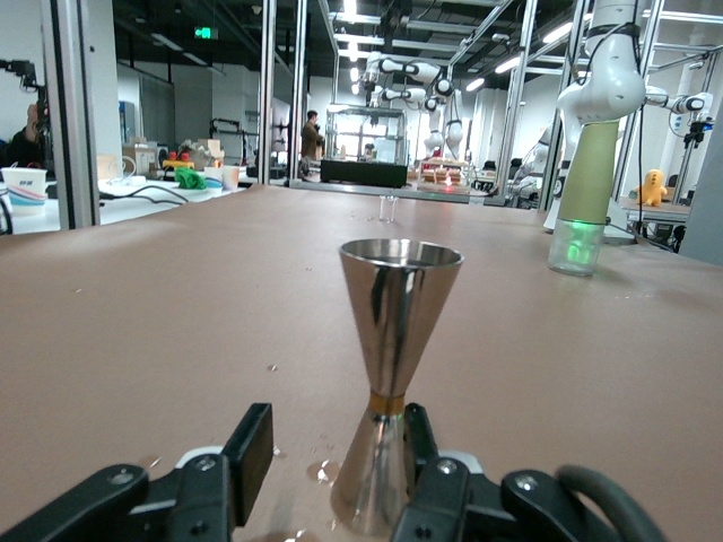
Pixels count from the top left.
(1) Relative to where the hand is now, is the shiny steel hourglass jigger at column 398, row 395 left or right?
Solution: right
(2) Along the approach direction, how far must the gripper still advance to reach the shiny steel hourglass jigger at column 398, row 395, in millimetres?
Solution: 14 millimetres
